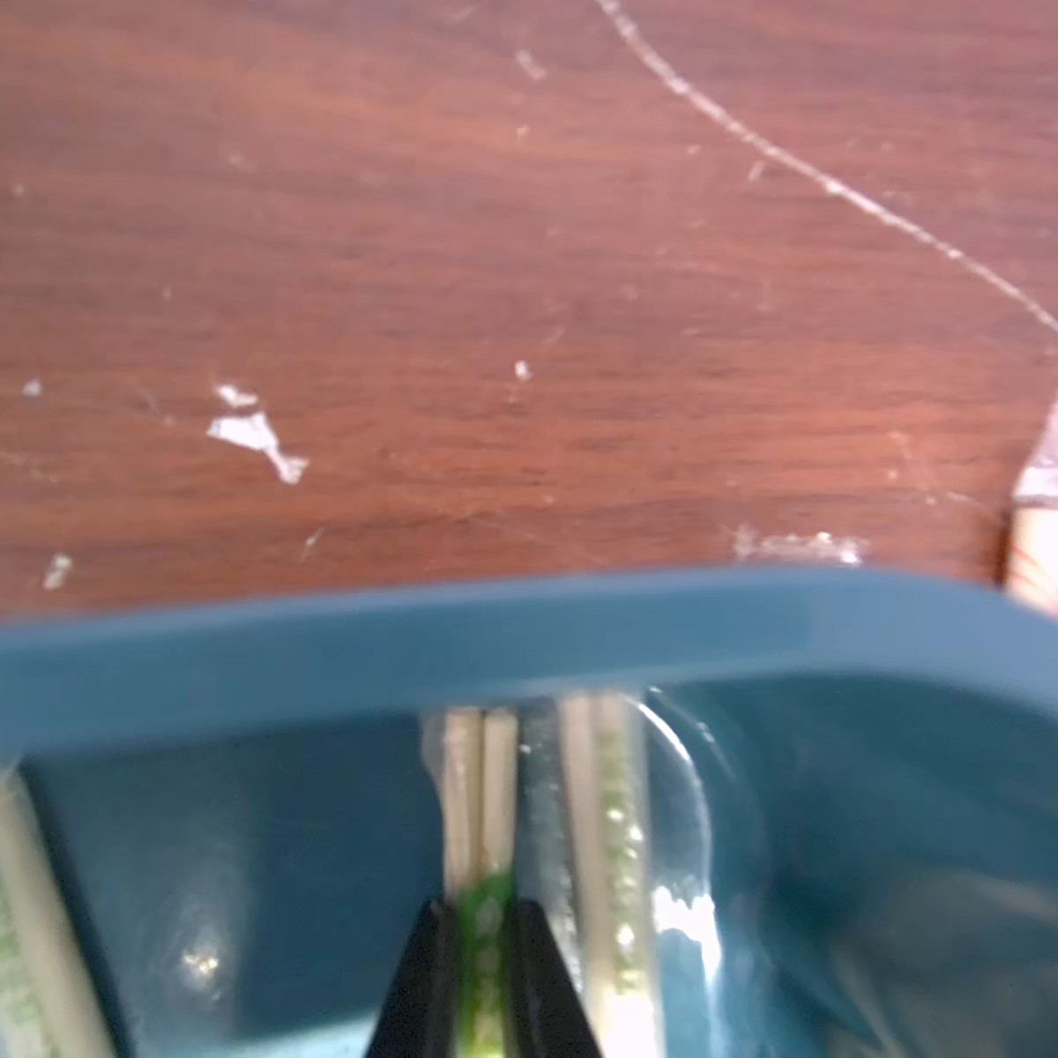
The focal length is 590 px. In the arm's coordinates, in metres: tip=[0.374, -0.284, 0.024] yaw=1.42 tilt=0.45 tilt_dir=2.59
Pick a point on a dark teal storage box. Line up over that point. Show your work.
Dark teal storage box: at (234, 809)
Where the gripper would land: (474, 909)
Gap right in the image ≈ -0.036 m
Gap up in the image ≈ 0.017 m
Image right, in the arm's axes = (cos(yaw), sin(yaw)) = (cos(1.42), sin(1.42)) = (0.150, 0.989)
Image up, in the arm's axes = (-sin(yaw), cos(yaw)) = (-0.989, 0.150)
Move = gap right · image right + gap up · image up = -0.036 · (0.150, 0.989) + 0.017 · (-0.989, 0.150) = (-0.022, -0.033) m
Target = tip + move = (0.374, -0.284) + (-0.022, -0.033) = (0.352, -0.317) m
Distance to move = √((-0.022)² + (-0.033)²) = 0.040 m
Lined up to begin with (within 0.02 m)? 0.040 ≥ 0.02, so no
